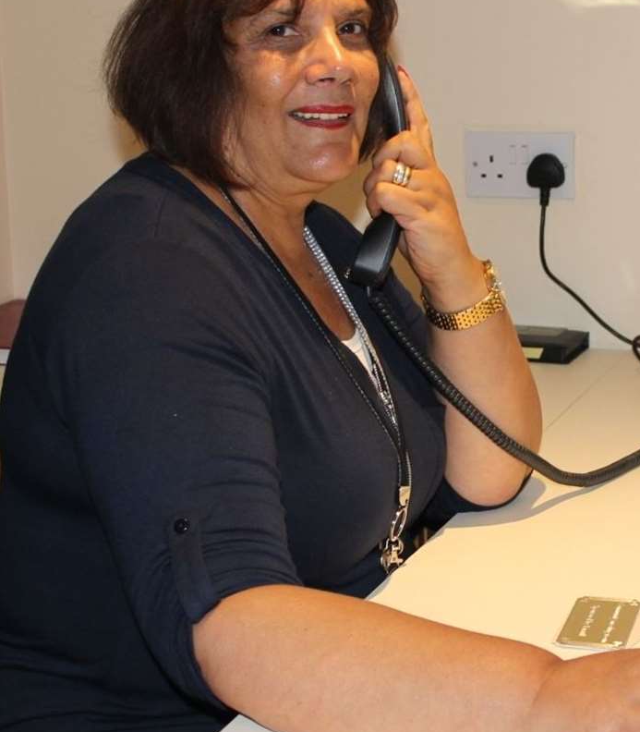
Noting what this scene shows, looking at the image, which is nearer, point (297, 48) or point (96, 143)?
point (297, 48)

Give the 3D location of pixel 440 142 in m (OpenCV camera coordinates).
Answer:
(0.19, -0.35, 2.13)

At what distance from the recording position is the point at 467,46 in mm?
2069

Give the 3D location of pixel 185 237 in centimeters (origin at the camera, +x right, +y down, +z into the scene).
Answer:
(-12, -11, 118)

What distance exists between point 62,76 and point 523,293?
0.86m

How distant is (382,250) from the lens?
4.75 feet

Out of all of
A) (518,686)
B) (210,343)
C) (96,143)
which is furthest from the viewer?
(96,143)

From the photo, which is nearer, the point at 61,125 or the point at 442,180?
the point at 442,180

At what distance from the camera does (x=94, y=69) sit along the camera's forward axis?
230cm

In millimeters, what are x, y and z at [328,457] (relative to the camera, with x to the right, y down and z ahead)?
(7, 80, 1213)

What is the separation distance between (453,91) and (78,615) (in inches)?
46.2

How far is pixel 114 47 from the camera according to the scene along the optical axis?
4.61 ft

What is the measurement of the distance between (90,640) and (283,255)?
432 millimetres

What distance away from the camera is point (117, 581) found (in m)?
1.19

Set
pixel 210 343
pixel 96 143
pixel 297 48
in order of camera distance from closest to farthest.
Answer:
pixel 210 343 < pixel 297 48 < pixel 96 143

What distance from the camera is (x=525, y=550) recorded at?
132 cm

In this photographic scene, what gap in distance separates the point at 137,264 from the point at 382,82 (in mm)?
518

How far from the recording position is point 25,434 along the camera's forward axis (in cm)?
119

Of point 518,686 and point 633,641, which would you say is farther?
point 633,641

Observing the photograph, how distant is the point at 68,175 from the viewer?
7.73 ft

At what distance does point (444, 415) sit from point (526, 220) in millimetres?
687

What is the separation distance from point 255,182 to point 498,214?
0.84 m

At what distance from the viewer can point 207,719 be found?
3.99 feet
